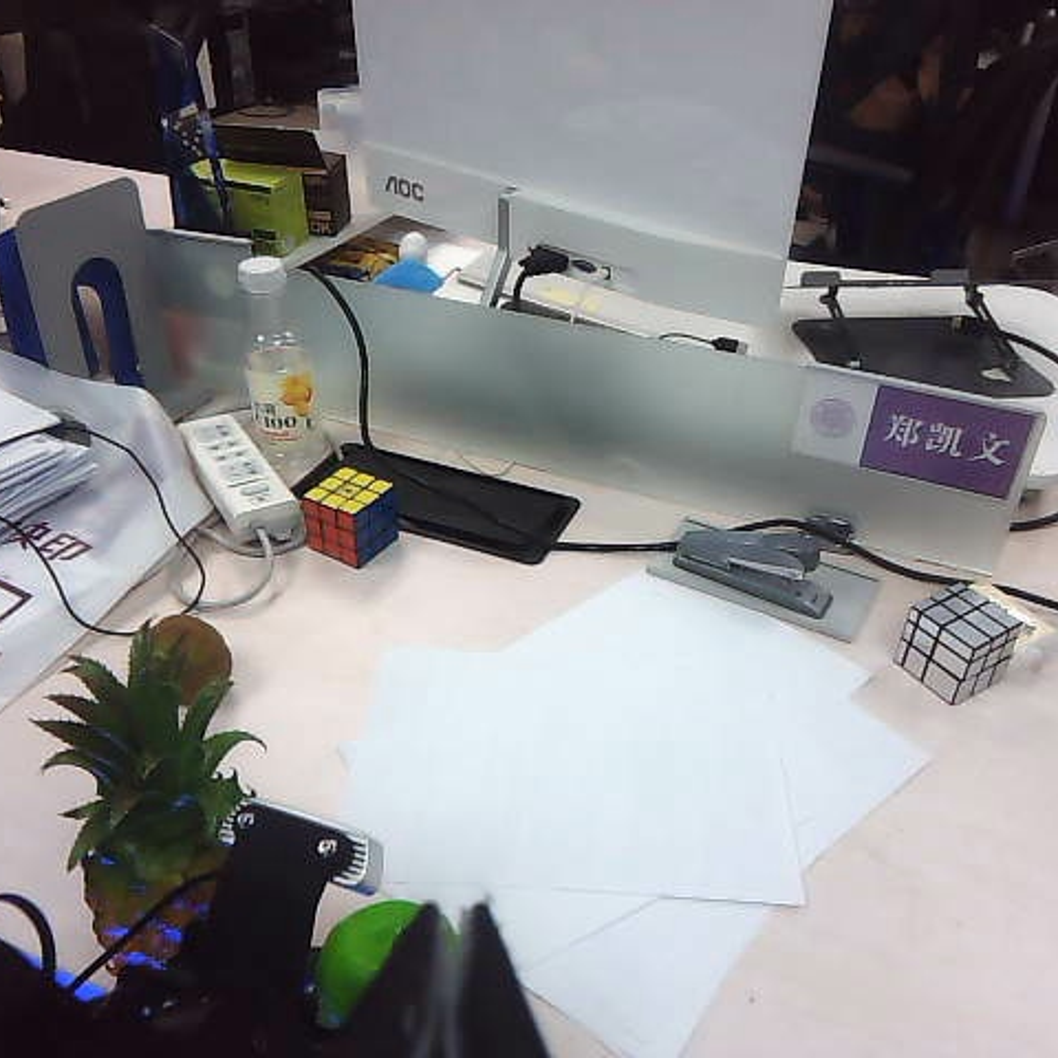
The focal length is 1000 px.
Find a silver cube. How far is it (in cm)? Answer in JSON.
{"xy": [959, 642], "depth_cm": 73.4}
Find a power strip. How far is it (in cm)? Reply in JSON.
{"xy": [243, 477], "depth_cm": 91.1}
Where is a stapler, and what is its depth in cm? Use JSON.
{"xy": [757, 571], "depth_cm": 85.4}
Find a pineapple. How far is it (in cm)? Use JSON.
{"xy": [150, 772], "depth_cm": 45.5}
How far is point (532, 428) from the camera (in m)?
1.001
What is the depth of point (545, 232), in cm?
105.6
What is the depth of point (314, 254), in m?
1.281
